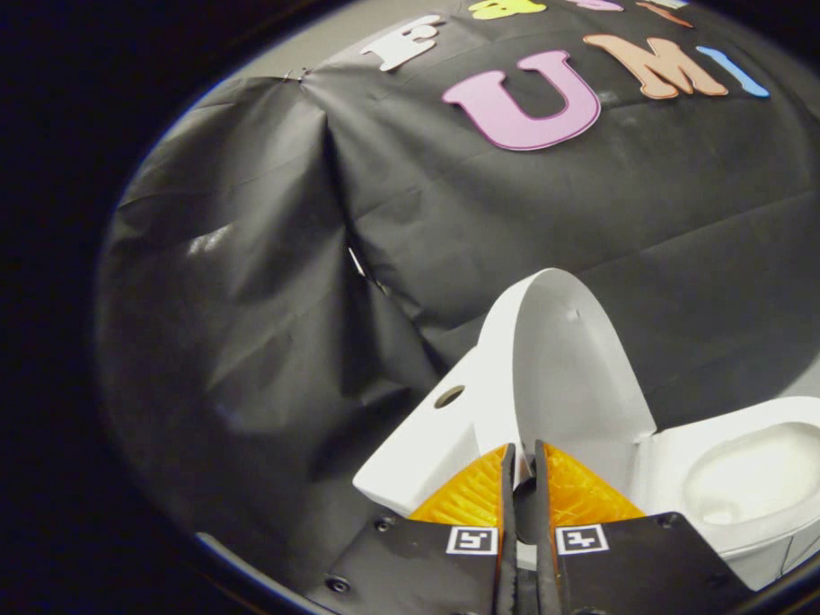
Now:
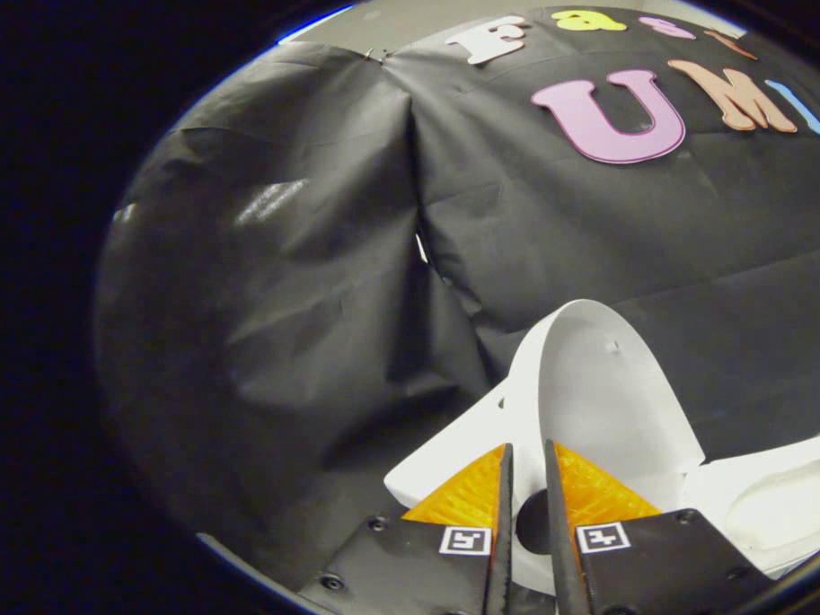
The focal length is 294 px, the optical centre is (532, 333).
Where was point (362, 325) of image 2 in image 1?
[313, 349]
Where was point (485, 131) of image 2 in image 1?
[401, 137]
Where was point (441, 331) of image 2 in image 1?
[387, 339]
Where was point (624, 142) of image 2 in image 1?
[538, 127]
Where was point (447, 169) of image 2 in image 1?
[369, 181]
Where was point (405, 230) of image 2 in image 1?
[336, 251]
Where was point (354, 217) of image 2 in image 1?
[287, 248]
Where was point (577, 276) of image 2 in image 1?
[506, 266]
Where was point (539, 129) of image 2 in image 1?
[453, 127]
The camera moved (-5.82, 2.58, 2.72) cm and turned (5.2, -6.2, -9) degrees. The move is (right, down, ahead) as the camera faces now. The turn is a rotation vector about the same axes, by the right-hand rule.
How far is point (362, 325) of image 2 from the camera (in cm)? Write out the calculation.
In image 1: (313, 349)
Lens distortion: too large to triangulate
Depth by eye ≈ 37.4 cm
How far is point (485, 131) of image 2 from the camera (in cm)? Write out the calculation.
In image 1: (401, 137)
Lens distortion: too large to triangulate
Depth by eye ≈ 50.6 cm
